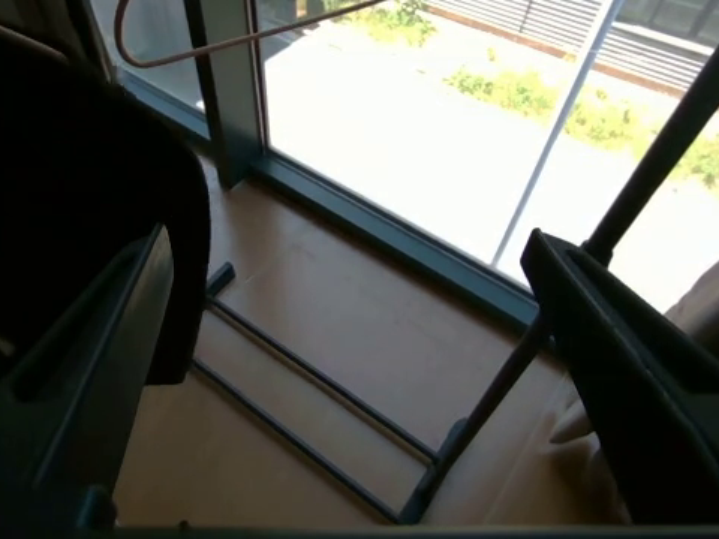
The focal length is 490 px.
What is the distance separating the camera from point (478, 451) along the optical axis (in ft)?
3.483

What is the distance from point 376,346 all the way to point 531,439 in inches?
15.40

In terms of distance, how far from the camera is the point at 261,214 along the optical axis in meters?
1.403

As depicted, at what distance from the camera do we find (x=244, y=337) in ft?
3.911

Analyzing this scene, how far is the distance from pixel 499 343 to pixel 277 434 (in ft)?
1.904

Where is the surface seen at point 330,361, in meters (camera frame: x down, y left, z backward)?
(0.220, 0.071, -1.156)

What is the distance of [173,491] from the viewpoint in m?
1.005

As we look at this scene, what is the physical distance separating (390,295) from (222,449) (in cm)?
55.7

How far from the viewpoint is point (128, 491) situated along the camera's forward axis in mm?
999

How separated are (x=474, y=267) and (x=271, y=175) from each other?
660 millimetres

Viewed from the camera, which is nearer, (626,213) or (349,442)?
(626,213)

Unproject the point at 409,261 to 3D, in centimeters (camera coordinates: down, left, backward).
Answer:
(-2.3, -13.5, -134.6)

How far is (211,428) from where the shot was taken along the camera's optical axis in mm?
1081

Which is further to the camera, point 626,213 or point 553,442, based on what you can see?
point 553,442

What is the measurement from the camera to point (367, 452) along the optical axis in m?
1.057

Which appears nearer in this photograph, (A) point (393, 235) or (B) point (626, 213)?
(B) point (626, 213)

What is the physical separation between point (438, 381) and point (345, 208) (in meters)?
0.564

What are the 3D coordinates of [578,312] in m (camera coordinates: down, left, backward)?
(0.010, -0.053, -0.122)

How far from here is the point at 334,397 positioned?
3.676 feet

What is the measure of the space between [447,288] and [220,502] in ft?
2.490

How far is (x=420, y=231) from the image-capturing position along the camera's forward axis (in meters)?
1.383
